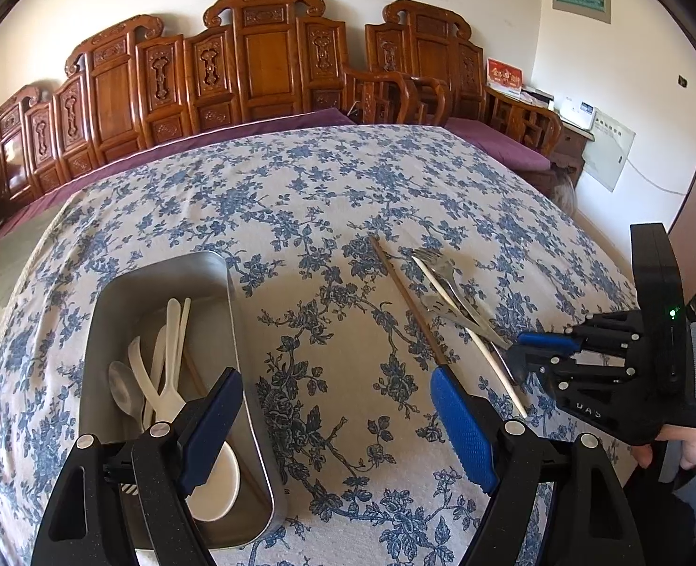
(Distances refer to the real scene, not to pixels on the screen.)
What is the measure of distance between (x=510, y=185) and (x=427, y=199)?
22.7 centimetres

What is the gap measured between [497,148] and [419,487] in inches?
44.48

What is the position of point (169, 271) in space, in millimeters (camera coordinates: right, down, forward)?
(-152, -11, 213)

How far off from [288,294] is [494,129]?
1.556m

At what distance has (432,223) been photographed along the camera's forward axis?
350 millimetres

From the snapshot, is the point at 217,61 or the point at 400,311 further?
the point at 217,61

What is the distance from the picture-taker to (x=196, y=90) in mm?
890

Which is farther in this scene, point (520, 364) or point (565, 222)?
point (565, 222)

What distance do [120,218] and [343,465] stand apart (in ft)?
1.515

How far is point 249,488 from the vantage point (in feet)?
0.471

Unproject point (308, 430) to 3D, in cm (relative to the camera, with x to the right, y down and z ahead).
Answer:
(-2.6, 9.9, 17.7)

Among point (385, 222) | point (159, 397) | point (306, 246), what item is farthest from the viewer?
point (385, 222)

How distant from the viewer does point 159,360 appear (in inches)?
7.43

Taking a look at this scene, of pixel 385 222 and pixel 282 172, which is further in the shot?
pixel 282 172

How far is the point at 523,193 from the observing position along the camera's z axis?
454 millimetres

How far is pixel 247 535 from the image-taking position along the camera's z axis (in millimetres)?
120

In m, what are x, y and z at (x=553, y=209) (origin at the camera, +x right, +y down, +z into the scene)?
(0.388, -0.142, 0.433)

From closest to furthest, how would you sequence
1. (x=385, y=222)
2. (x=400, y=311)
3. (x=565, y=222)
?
(x=400, y=311) < (x=385, y=222) < (x=565, y=222)

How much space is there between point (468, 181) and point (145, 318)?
510 millimetres

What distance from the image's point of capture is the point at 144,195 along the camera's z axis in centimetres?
39.2

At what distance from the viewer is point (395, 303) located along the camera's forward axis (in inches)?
10.11

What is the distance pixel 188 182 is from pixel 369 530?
0.514m

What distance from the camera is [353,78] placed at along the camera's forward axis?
0.995 m
